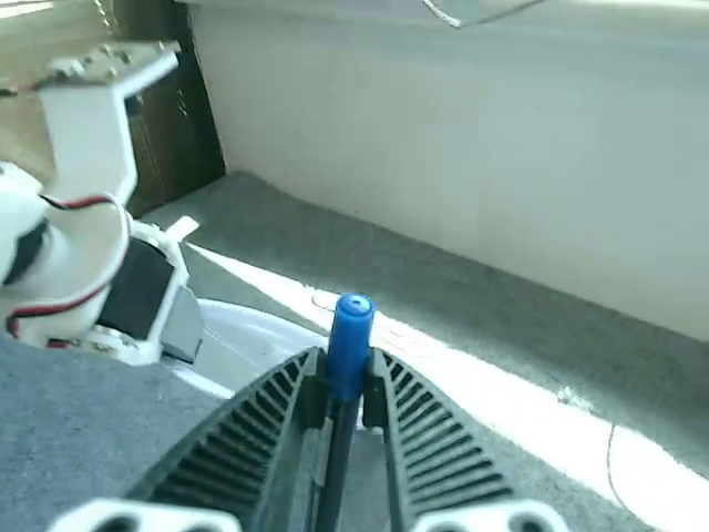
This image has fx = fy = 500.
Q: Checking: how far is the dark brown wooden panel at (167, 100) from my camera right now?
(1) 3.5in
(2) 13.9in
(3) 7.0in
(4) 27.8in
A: (4) 27.8in
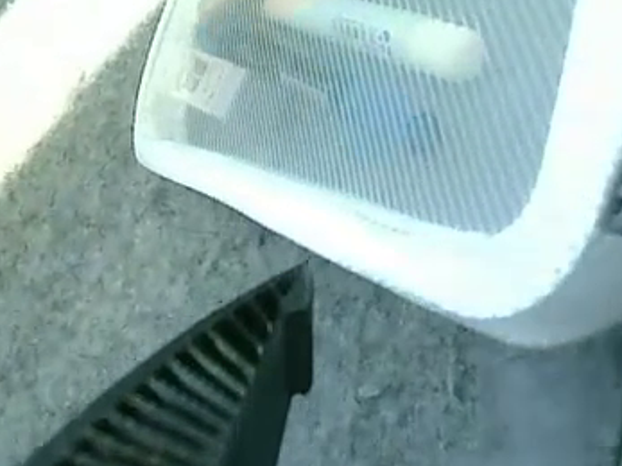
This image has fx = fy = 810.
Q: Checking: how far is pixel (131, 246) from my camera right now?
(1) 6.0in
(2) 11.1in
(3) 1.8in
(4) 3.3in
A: (2) 11.1in
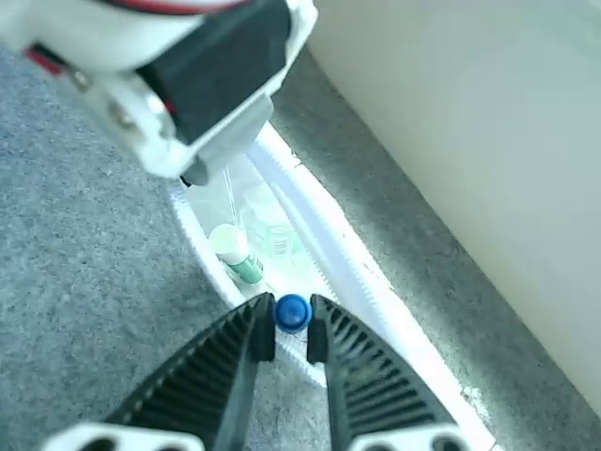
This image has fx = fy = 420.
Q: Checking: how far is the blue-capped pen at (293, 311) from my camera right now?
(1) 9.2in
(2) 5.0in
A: (2) 5.0in
